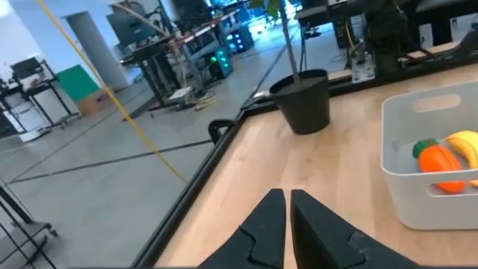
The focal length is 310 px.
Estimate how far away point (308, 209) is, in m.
0.088
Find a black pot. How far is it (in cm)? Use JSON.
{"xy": [302, 99], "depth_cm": 57.2}
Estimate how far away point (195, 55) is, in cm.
449.1
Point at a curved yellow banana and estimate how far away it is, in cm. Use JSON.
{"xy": [471, 144], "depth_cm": 37.0}
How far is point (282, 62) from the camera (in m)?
4.262
